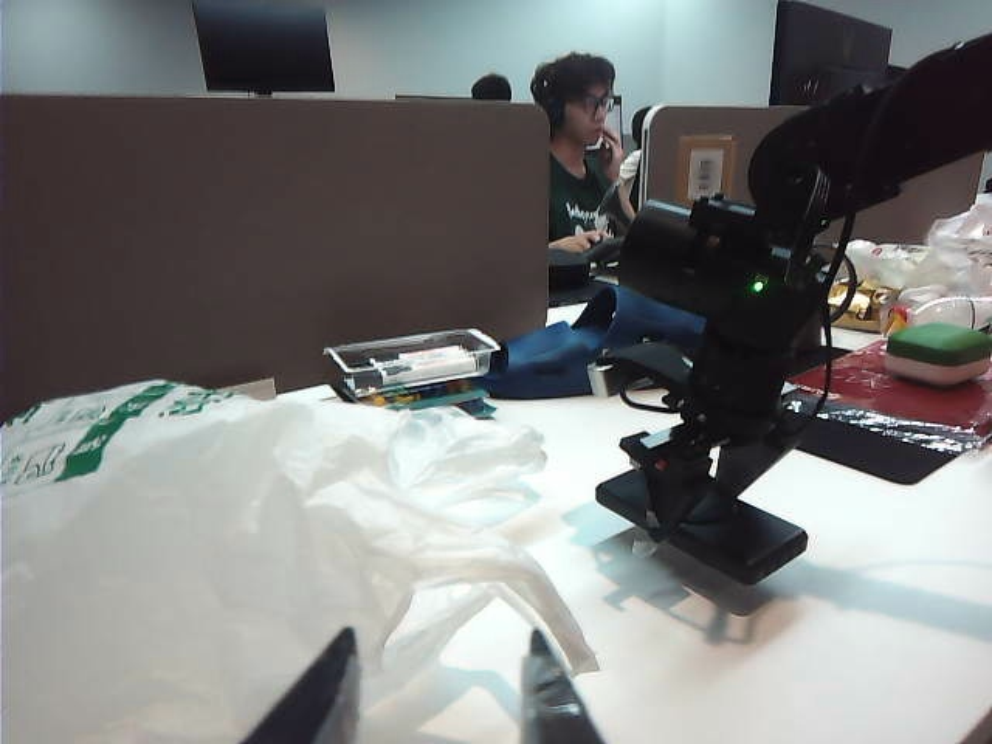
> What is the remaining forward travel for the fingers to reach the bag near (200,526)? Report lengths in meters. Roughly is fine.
0.18 m.
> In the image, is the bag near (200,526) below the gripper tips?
No.
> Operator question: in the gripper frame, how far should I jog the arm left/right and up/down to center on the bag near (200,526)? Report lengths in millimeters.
134 mm to the left and 139 mm down.
